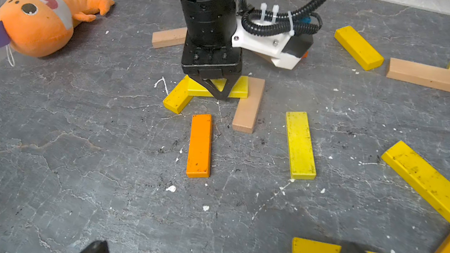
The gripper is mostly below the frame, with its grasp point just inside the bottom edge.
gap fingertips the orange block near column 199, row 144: 23.4 centimetres
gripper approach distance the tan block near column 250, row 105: 26.0 centimetres
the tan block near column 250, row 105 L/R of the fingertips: right
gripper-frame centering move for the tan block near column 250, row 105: 3.1 centimetres right, 5.7 centimetres down
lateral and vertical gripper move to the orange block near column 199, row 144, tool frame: 4.0 centimetres left, 8.9 centimetres down
